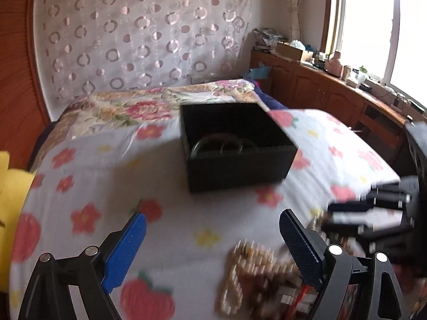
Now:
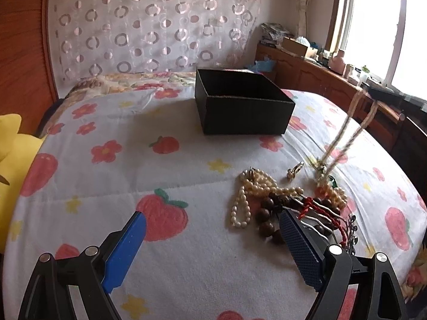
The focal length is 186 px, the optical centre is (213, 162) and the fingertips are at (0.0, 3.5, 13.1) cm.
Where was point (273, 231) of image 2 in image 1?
[265, 316]
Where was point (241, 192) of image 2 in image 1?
[232, 273]
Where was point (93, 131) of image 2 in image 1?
[72, 189]
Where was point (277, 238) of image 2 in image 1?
out of view
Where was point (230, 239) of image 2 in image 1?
out of view
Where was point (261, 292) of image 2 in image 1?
out of view
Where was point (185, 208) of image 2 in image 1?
[172, 294]
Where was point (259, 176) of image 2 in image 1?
[253, 251]
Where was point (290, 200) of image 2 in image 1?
[287, 282]
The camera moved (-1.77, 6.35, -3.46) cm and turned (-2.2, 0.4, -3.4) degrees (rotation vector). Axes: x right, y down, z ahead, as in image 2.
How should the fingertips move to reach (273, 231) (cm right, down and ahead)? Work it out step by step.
Match in image 1: (265, 316)
Lens distortion: too large to triangulate
Depth: about 14.6 cm
Right of the camera: about 5.1 cm
Down from the camera: about 5.9 cm
Offset = (right, down, depth) - fingertips = (5.1, 5.9, 14.6) - (0.0, 3.5, 13.1) = (5.1, 2.4, 1.5) cm
Between the fingers? no
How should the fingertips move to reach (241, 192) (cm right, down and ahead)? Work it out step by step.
Match in image 1: (232, 273)
Lens distortion: too large to triangulate
Depth: about 17.5 cm
Right of the camera = (x - centre x) * depth / focal length = (241 - 213) * 17.5 / 186 = 2.6 cm
Down from the camera = (y - centre y) * depth / focal length = (192 - 162) * 17.5 / 186 = 2.8 cm
Offset = (right, down, depth) - fingertips = (2.6, 2.8, 17.5) - (0.0, 3.5, 13.1) = (2.6, -0.7, 4.4) cm
Between the fingers? no
